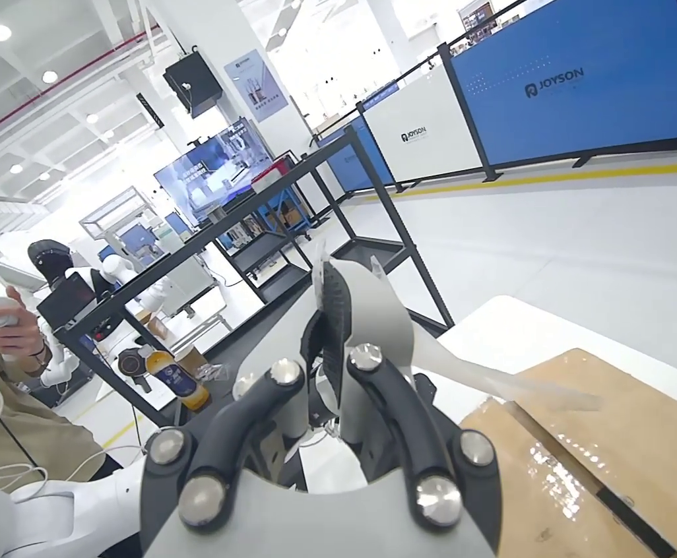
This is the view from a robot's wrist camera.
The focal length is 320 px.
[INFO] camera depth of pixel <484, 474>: 68 millimetres
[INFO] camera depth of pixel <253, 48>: 3548 millimetres
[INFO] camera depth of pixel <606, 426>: 292 millimetres
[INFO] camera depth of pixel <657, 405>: 288 millimetres
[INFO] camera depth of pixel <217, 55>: 3474 millimetres
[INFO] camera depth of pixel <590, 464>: 270 millimetres
